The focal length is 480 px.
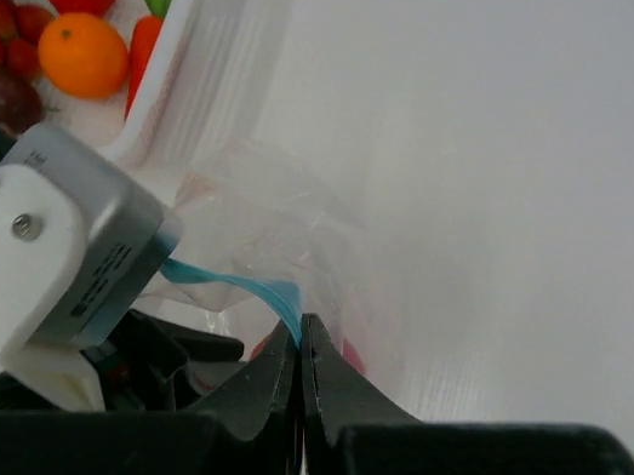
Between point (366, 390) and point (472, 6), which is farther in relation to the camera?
point (472, 6)

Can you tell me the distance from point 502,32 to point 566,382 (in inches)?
14.04

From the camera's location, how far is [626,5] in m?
0.52

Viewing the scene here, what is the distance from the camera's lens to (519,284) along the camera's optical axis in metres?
0.43

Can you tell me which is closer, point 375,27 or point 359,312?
point 359,312

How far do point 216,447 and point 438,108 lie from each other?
1.604 feet

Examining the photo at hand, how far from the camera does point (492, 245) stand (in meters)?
0.44

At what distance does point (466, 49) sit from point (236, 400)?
0.51 metres

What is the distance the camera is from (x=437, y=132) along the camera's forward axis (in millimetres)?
475

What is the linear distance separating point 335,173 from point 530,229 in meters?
0.19

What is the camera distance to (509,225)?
1.472 ft

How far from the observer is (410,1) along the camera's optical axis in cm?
51.8

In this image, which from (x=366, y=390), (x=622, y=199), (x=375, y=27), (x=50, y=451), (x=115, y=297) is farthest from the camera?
(x=375, y=27)

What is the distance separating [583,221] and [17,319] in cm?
47.3

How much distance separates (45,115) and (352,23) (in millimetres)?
327

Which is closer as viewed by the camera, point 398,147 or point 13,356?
point 13,356

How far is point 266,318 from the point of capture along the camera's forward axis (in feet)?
1.33

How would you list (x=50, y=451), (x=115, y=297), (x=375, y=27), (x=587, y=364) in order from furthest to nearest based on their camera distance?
1. (x=375, y=27)
2. (x=587, y=364)
3. (x=115, y=297)
4. (x=50, y=451)

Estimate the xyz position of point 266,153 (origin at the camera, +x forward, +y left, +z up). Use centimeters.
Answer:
(47.1, 5.0, 8.3)

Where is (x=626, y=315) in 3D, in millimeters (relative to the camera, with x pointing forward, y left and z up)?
(425, -279, -71)

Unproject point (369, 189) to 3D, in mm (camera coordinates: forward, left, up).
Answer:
(460, -50, 46)

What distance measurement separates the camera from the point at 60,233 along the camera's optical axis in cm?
9.6

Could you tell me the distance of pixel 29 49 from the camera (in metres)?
0.47
